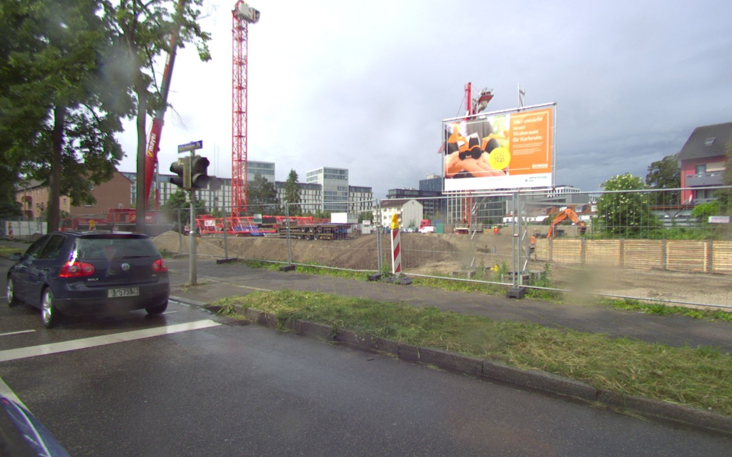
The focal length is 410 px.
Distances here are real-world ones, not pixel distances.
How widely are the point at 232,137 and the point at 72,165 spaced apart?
205 feet

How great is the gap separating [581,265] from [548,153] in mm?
32722

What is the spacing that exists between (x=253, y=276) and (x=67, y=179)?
556 inches

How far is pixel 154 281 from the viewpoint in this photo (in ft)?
19.9

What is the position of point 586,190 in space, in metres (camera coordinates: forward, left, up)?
(7.44, -3.93, 0.66)

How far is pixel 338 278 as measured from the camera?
10725 millimetres

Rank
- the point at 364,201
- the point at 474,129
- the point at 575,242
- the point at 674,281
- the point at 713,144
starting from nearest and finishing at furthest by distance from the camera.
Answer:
the point at 364,201
the point at 474,129
the point at 674,281
the point at 575,242
the point at 713,144

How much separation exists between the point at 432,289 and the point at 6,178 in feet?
137

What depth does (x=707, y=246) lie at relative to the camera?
33.1m

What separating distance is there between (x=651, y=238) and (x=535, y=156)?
33.1 metres

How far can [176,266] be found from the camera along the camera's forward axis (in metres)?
6.34

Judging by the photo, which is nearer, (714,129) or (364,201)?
(364,201)

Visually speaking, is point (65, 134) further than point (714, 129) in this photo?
No

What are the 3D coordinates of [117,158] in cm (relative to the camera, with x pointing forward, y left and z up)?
(1919, 1159, 318)

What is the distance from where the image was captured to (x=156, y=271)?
19.9 feet

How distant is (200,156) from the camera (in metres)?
9.88

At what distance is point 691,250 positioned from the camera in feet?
111

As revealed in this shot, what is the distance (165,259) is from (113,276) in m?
0.72

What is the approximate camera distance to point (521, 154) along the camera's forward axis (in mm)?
10707

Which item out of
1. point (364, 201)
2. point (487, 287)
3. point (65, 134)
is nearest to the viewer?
point (487, 287)

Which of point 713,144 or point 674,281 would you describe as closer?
point 674,281

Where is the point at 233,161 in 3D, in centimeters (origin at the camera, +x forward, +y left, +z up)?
(7799, 2507, 1226)

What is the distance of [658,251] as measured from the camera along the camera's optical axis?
3514 cm
